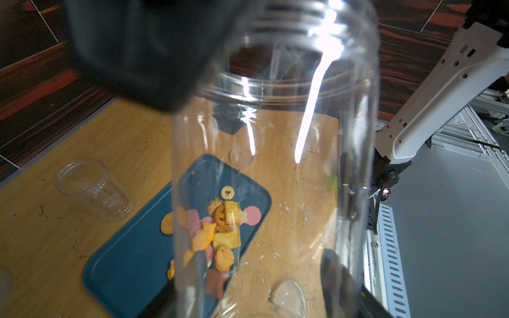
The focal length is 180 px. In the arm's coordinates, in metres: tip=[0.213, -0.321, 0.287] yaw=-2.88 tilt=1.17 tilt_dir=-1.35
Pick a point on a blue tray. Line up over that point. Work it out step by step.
Blue tray: pixel (124, 272)
Where the gripper would land: (243, 302)
Error right in the image ≈ -0.208 m
Error up in the image ≈ 0.037 m
Image right, in the arm's axes = (cos(yaw), sin(yaw)) = (cos(-2.88), sin(-2.88)) = (-0.966, -0.259)
Image up, in the arm's axes = (-sin(yaw), cos(yaw)) = (0.259, -0.966)
Move = error right × image right + error up × image up = -0.208 × (-0.966, -0.259) + 0.037 × (0.259, -0.966) = (0.211, 0.018) m
Goal = tip + move = (0.213, -0.321) + (0.211, 0.018) = (0.424, -0.303) m
Length of the move = √(0.211² + 0.018²) = 0.212 m
Lined up already (within 0.02 m)? 0.212 ≥ 0.02, so no
